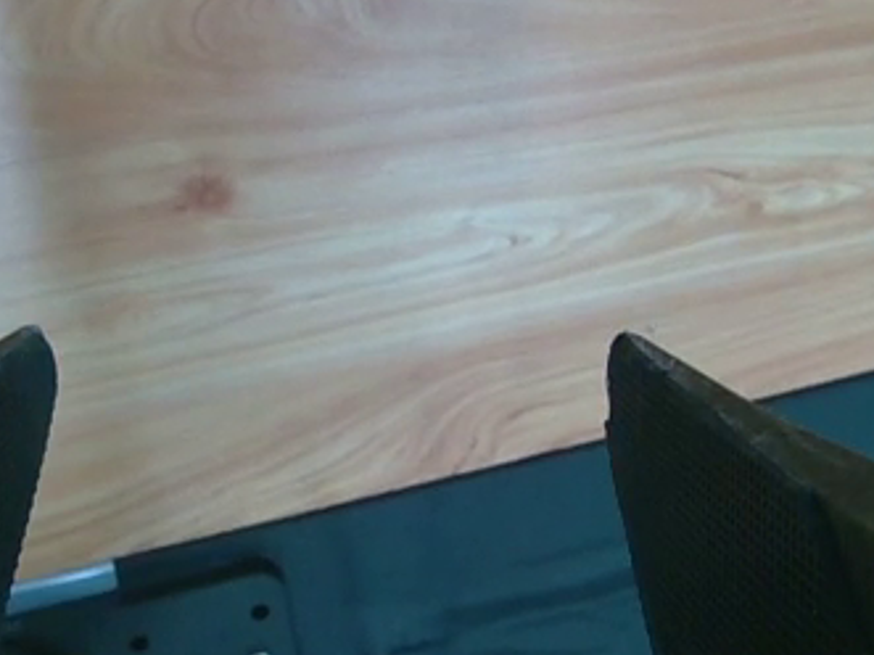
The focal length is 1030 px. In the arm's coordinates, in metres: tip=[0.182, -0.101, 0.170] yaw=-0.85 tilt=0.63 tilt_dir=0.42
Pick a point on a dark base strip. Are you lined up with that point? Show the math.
Dark base strip: pixel (526, 606)
Where the gripper would land, going straight down: (215, 142)
Gap right in the image: about 0.107 m
Gap up in the image: about -0.174 m
Image right, in the arm's axes = (cos(yaw), sin(yaw)) = (cos(-0.85), sin(-0.85)) = (0.660, -0.751)
Image up, in the arm's axes = (-sin(yaw), cos(yaw)) = (0.751, 0.660)
Move = gap right * image right + gap up * image up = 0.107 * (0.660, -0.751) + (-0.174) * (0.751, 0.660) = (-0.060, -0.195) m
Goal = tip + move = (0.182, -0.101) + (-0.060, -0.195) = (0.122, -0.296) m
Length of the move = sqrt((-0.060)^2 + (-0.195)^2) = 0.204 m
Lined up (within 0.02 m)? 0.204 >= 0.02, so no
